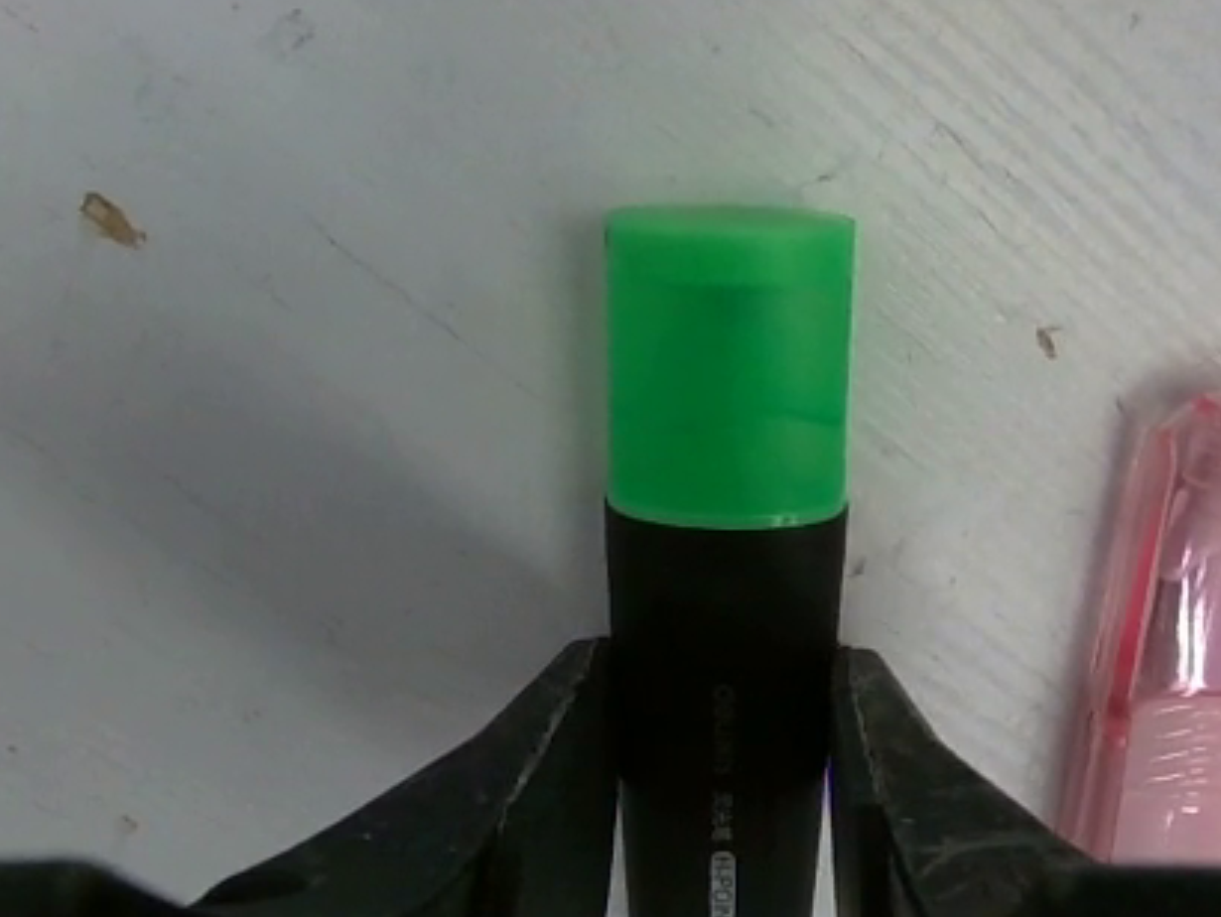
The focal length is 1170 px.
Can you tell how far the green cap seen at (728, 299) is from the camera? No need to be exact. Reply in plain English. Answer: Approximately 12 cm.
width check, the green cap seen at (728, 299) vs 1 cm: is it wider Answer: Yep.
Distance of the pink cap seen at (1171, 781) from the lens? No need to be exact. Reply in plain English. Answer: Its depth is about 15 cm.
